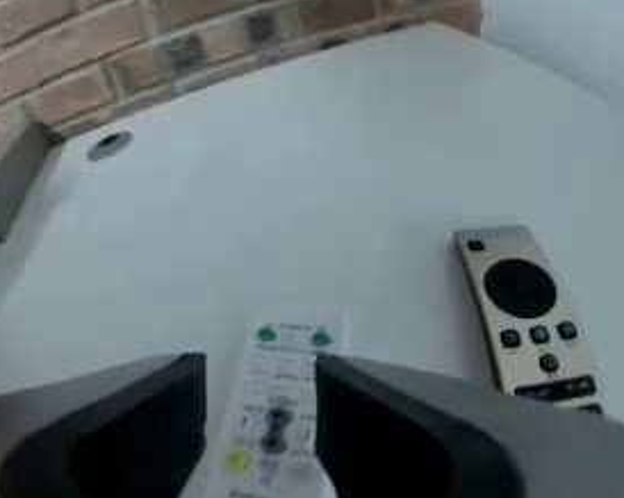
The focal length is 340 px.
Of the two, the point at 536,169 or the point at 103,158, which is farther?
the point at 103,158

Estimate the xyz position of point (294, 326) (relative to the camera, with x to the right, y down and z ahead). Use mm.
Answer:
(-8, 37, 164)

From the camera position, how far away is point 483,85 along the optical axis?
0.311 metres

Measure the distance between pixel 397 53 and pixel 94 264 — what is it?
40.1 centimetres

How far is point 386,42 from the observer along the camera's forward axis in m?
0.406

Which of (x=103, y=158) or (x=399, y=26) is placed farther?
(x=399, y=26)

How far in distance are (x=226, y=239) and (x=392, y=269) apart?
0.109m

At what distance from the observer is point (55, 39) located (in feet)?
0.928

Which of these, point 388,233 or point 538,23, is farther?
point 538,23

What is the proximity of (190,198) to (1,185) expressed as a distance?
0.222m

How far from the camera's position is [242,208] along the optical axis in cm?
24.6

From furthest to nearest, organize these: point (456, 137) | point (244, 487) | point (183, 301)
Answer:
point (456, 137) → point (183, 301) → point (244, 487)

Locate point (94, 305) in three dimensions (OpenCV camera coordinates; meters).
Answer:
(-0.144, 0.043, 0.205)

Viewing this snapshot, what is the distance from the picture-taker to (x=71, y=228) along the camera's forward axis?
0.844 feet

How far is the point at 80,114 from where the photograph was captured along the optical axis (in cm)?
35.9

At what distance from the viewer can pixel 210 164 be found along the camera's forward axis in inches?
11.27

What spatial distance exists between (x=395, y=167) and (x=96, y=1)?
0.368m

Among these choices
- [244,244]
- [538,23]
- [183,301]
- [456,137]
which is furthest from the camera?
[538,23]

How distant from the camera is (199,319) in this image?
0.632 feet

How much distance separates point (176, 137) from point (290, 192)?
0.163 m

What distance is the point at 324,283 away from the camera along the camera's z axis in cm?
19.9

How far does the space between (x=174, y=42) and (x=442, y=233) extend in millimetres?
365

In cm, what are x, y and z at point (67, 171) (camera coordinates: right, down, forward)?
(-27.6, -8.2, 32.1)
